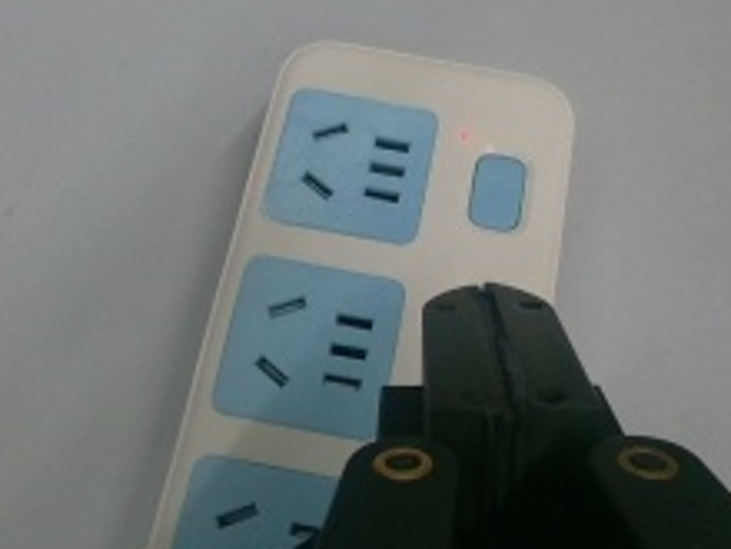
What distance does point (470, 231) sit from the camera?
0.158 m

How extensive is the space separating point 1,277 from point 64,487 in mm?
56

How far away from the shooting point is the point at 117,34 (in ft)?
0.689

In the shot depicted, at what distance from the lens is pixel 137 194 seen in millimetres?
194

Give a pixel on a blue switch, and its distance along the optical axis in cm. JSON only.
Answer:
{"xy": [500, 191], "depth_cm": 16.1}

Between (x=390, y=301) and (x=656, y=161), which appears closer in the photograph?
(x=390, y=301)

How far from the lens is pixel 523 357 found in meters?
0.085

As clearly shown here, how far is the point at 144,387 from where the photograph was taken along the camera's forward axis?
17.7 cm

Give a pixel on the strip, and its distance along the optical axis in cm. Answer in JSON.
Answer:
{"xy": [333, 234], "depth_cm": 15.8}

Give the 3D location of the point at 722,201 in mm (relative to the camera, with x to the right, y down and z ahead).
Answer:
(97, -20, 189)

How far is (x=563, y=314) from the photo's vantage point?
18.1 centimetres

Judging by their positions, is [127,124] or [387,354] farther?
[127,124]

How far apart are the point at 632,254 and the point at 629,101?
0.046 metres

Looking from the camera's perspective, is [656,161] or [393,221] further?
[656,161]

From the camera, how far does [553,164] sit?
0.537ft

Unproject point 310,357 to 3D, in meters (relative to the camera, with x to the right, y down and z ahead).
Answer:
(-0.011, 0.017, 0.149)

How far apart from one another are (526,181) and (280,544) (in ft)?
0.305

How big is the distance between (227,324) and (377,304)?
0.103ft

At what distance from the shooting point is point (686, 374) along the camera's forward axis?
0.175m
